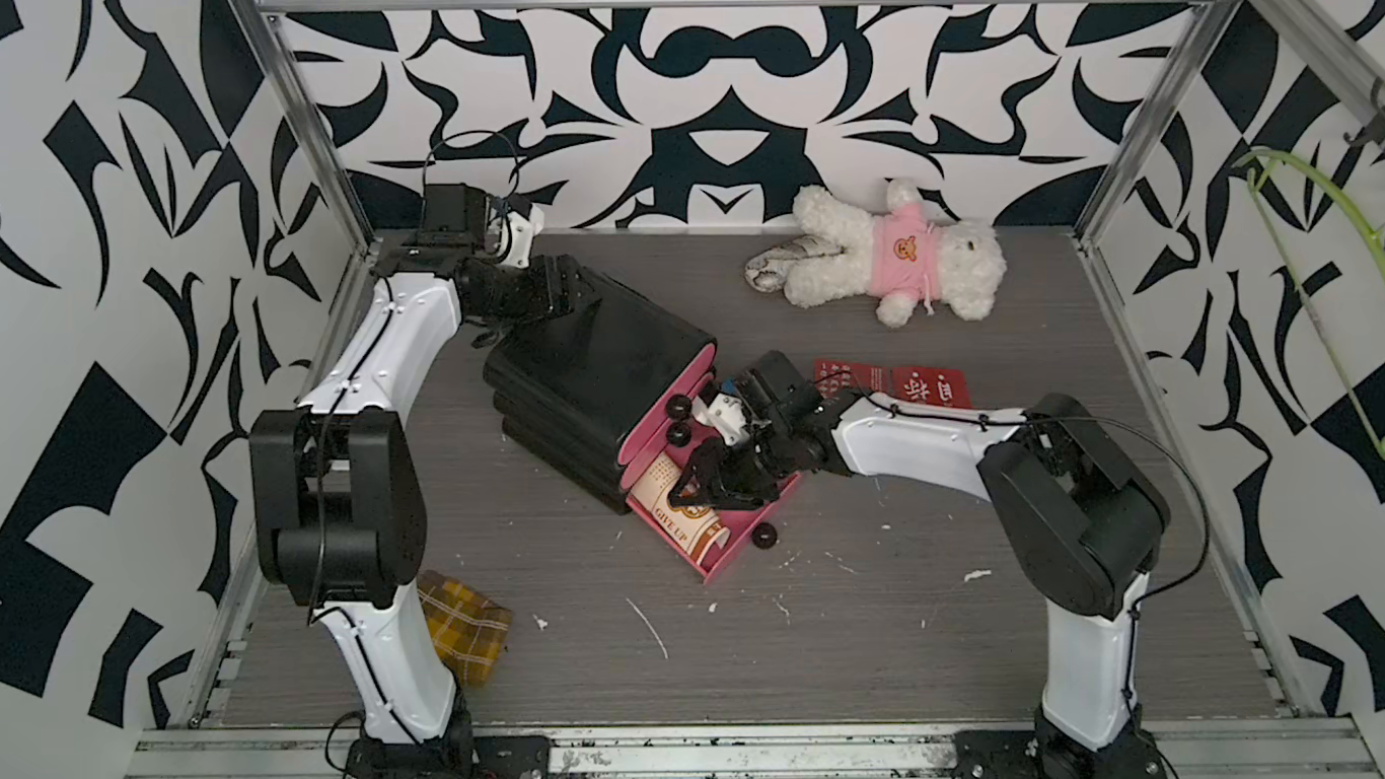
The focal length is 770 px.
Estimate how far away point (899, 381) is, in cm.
105.9
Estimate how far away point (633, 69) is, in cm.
105.0
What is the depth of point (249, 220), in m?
0.986
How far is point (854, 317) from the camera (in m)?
1.115
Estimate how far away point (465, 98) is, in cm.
107.4
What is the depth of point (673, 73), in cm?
105.1
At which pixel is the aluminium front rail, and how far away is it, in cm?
(173, 778), 76.7 cm
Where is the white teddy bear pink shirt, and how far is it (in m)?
(912, 256), 1.093 m
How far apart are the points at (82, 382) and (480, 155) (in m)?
0.585
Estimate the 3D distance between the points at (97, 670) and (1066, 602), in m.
0.852
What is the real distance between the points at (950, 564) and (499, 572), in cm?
52.3
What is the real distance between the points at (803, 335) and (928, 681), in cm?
47.9
